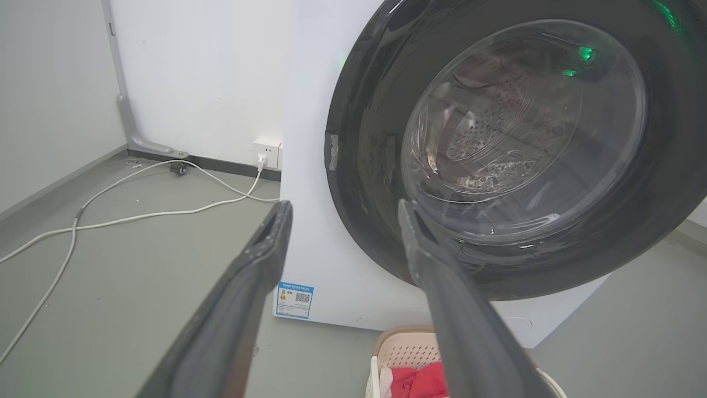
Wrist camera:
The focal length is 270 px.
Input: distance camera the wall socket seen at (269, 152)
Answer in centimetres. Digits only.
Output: 102.9
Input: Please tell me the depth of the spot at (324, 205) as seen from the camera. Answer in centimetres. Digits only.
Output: 41.2
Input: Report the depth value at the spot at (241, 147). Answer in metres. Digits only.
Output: 1.056
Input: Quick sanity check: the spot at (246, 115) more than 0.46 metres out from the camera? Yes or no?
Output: Yes.
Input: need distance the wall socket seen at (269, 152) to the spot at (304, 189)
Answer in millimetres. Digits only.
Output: 691
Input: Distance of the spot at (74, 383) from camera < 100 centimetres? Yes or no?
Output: Yes.
